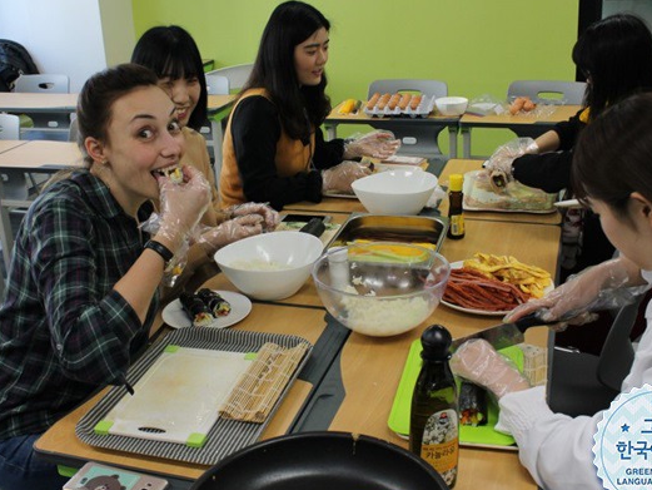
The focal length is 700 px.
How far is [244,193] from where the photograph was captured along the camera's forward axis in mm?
2625

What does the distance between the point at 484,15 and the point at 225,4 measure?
2.13 m

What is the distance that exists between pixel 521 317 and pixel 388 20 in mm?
4364

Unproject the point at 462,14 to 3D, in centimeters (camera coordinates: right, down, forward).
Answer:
(103, -174, 529)

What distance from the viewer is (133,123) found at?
156cm

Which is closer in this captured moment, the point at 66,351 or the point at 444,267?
the point at 66,351

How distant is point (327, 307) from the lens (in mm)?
1591

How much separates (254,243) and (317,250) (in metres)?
0.18

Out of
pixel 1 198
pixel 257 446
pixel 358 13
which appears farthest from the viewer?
pixel 358 13

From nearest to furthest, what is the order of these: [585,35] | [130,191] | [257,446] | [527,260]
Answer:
[257,446]
[130,191]
[527,260]
[585,35]

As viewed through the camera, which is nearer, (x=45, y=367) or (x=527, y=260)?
(x=45, y=367)

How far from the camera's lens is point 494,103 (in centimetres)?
413

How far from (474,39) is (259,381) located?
455 cm

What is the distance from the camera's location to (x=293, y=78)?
2.63 m

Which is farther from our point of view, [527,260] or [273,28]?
[273,28]

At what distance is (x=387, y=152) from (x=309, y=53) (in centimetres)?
56

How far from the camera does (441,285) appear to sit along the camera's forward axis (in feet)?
5.07

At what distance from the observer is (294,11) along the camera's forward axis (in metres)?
2.56

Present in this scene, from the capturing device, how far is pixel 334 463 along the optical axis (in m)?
1.01

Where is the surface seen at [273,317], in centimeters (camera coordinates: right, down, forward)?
(-13, 17, 169)

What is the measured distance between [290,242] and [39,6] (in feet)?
16.3

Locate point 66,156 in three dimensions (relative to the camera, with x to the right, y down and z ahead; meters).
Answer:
(-1.35, -0.46, 3.61)

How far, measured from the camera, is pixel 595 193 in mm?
1222
